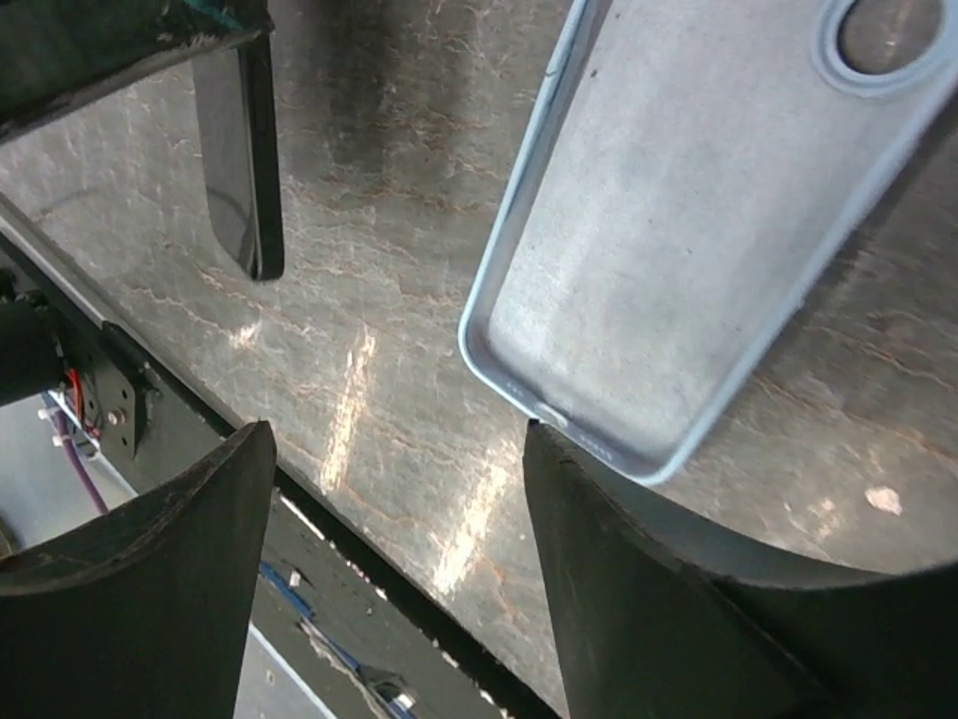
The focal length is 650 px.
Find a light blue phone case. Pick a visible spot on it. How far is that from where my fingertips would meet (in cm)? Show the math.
Where the fingertips would meet: at (396, 437), depth ≈ 14.9 cm
Light blue phone case: at (702, 225), depth ≈ 15.6 cm
Forward = object depth - fingertip depth = 15.6 - 14.9 = 0.7 cm
Right of the fingertips ≈ 7.4 cm
Down from the fingertips ≈ -5.1 cm
Total distance = √(forward² + right² + down²) = √(0.7² + 7.4² + (-5.1)²) = 9.0 cm
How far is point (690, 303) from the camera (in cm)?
16.5
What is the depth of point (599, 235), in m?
0.17
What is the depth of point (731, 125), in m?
0.15
